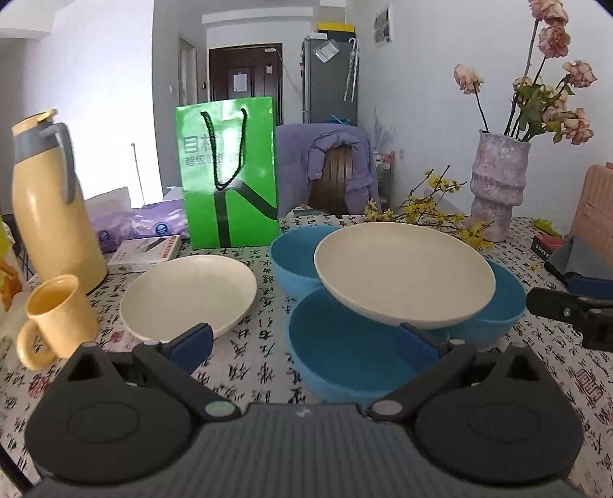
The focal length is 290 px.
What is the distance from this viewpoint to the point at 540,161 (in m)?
0.676

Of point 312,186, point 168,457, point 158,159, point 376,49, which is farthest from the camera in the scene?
point 158,159

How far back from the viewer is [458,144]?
1.172 m

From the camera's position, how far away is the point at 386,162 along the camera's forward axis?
1978 mm

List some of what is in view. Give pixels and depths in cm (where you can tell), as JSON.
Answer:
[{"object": "green paper bag", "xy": [230, 172], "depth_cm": 47.0}, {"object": "yellow mug", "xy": [54, 320]}, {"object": "cream plate", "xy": [402, 274], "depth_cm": 29.6}]

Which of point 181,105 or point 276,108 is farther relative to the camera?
point 276,108

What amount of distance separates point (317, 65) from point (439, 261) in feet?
9.607

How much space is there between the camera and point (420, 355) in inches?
4.38

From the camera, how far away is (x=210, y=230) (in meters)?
0.514

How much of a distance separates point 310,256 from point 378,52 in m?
2.319

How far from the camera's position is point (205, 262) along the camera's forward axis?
0.435m

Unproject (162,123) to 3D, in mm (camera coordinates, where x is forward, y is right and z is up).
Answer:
(2374, -1417, 1313)

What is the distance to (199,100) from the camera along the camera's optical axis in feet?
11.906

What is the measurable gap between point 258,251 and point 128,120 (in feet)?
8.446

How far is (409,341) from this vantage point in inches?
4.83

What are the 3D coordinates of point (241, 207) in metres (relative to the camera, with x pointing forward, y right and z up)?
(0.500, -0.114, 0.086)

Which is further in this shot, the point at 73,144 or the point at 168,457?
the point at 73,144

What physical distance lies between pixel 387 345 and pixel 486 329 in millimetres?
111
